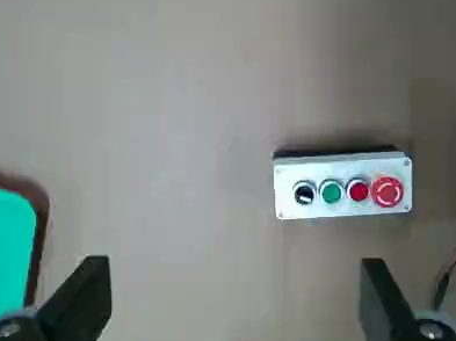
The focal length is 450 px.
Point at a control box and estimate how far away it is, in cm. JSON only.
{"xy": [323, 184], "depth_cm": 55.0}
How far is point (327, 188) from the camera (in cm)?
54.6
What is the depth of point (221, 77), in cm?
60.1
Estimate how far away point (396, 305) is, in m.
0.110
